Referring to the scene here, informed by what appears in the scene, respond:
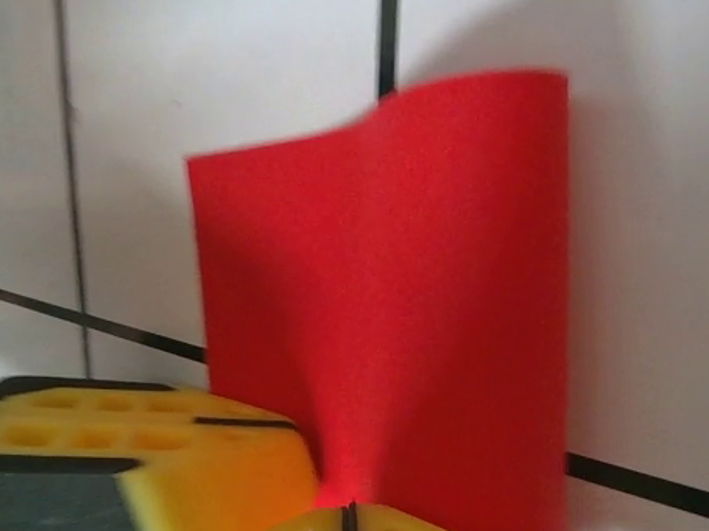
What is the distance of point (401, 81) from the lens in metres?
0.106

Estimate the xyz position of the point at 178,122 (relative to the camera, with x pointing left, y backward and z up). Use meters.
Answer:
(0.039, -0.139, 0.032)

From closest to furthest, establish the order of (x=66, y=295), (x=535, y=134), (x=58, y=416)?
(x=535, y=134) < (x=58, y=416) < (x=66, y=295)

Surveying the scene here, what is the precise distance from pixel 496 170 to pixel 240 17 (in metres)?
0.067

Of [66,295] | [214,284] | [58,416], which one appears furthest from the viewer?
[66,295]

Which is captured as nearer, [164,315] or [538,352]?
[538,352]

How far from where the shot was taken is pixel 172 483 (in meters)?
0.097

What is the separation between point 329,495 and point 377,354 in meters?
0.039

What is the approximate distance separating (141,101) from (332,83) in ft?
0.184

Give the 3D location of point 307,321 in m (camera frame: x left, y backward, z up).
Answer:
(0.009, -0.123, -0.011)

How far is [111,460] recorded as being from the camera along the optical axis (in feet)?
0.326

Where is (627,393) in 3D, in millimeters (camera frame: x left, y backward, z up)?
(-40, -91, -19)

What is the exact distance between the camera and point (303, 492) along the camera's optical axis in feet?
0.389

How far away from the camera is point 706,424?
8.5cm

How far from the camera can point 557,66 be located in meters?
0.092

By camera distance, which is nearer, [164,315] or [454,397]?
[454,397]

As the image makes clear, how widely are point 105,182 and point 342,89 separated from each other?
7.7 cm

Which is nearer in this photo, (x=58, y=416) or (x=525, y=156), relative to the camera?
(x=525, y=156)

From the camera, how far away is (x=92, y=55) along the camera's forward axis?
154 mm

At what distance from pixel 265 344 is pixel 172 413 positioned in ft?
0.079

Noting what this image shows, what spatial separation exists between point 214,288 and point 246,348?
0.016m

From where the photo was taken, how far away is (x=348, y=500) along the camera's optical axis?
0.119 m

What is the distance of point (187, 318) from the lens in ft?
0.481
